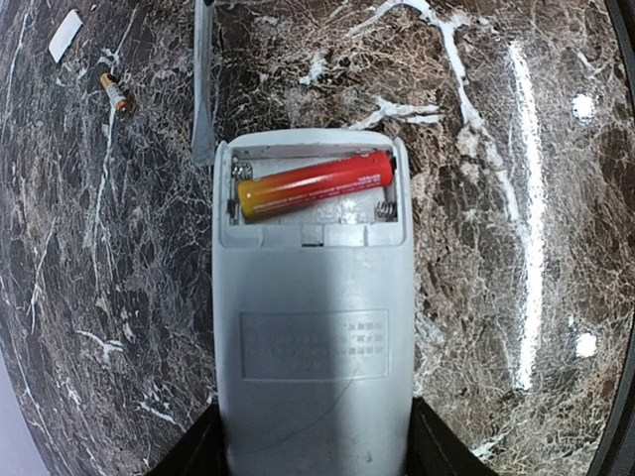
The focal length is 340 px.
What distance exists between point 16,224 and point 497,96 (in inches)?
17.78

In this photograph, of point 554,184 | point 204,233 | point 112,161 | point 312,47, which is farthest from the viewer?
point 112,161

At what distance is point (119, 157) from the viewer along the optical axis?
214 mm

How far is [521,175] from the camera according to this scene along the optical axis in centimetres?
13.6

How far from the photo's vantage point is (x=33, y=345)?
0.995 feet

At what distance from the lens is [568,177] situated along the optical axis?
0.127 metres

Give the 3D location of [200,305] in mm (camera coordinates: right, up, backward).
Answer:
(-67, -41, -201)

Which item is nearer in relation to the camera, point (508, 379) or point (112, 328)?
point (508, 379)

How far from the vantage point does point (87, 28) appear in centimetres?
22.2

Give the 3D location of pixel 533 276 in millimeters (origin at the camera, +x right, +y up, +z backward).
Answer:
(107, -18, -138)

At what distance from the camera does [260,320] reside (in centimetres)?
8.3

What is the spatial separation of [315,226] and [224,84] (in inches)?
5.41

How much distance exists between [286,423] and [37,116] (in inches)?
14.55

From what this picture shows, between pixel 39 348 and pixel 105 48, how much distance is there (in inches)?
13.11

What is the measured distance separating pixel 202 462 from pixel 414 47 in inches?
7.28

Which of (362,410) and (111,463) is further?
(111,463)

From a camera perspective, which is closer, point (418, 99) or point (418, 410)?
point (418, 410)

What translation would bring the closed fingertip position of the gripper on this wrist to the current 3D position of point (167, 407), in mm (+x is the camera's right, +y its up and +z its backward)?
(-112, -76, -134)

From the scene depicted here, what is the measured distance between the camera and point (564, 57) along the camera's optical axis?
11.9 cm

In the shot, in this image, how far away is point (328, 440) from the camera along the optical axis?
7.9 centimetres

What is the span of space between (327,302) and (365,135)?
1.84 inches

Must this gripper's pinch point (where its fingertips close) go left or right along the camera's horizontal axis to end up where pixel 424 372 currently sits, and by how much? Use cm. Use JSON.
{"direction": "right", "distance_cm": 5.7}

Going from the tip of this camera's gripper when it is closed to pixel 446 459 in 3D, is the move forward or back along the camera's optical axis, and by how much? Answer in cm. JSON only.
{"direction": "back", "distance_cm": 3.3}

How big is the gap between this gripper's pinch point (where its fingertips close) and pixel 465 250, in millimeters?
103

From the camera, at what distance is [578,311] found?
0.428ft

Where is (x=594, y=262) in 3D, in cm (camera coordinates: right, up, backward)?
(14.0, -1.1, -12.6)

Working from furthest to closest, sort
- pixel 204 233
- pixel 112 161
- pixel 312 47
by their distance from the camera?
pixel 112 161, pixel 204 233, pixel 312 47
